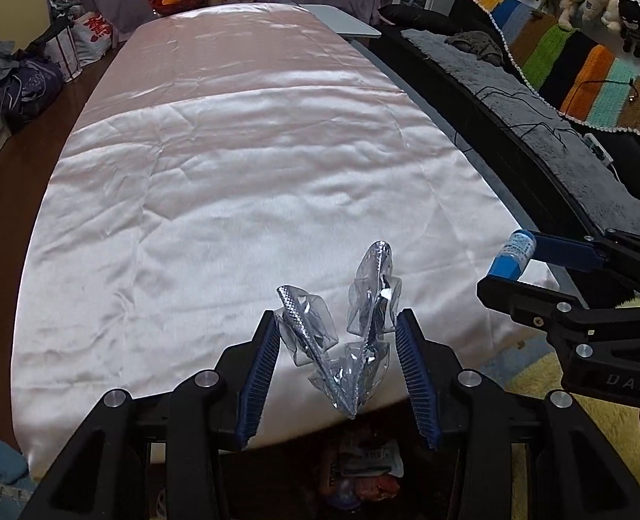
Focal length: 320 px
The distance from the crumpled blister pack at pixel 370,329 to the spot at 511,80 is 58.9 inches.
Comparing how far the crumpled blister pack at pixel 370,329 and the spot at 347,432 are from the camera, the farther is the spot at 347,432.
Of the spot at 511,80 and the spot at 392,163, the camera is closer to the spot at 392,163.
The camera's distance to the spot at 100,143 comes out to 12.7 inches.
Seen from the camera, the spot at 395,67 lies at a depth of 53.7 inches.
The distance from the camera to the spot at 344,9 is 73.8 inches.
